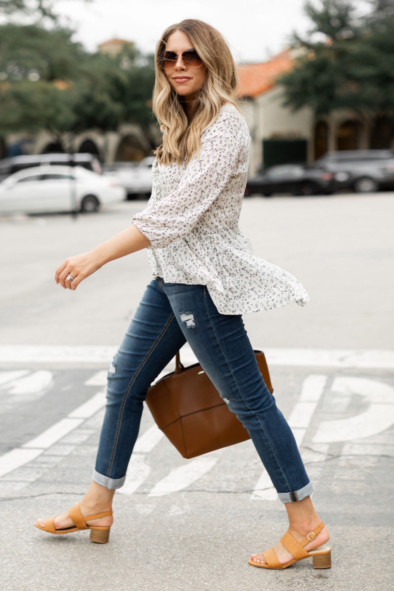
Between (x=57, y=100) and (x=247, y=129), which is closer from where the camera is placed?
(x=247, y=129)

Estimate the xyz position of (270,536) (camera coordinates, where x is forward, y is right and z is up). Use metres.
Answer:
(2.83, 0.29, -0.95)

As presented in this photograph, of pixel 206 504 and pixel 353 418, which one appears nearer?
pixel 206 504

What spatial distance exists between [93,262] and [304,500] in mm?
1127

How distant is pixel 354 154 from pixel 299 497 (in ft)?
90.0

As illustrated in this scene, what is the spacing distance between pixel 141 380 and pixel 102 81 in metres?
25.3

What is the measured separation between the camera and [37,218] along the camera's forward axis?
2142cm

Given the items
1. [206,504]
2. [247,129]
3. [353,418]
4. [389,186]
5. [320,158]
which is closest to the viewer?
[247,129]

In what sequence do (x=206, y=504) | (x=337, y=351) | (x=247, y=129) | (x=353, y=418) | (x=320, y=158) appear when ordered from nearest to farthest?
(x=247, y=129) < (x=206, y=504) < (x=353, y=418) < (x=337, y=351) < (x=320, y=158)

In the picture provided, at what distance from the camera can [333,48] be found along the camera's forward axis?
121ft

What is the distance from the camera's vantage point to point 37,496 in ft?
10.6

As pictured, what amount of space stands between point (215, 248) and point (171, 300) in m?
0.24

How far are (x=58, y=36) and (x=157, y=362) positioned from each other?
2420cm

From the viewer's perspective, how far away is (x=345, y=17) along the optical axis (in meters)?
36.7

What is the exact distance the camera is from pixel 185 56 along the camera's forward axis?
2365 millimetres

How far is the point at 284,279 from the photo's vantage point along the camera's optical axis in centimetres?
248

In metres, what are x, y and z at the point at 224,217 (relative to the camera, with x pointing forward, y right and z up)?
(2.43, 0.09, 0.26)

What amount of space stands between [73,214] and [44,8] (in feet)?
24.4

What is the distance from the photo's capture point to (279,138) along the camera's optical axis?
40.5m

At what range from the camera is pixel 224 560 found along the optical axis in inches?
104

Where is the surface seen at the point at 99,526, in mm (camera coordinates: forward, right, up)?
(2734, -374, -881)

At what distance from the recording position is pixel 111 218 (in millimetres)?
20656

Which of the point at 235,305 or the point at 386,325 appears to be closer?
the point at 235,305
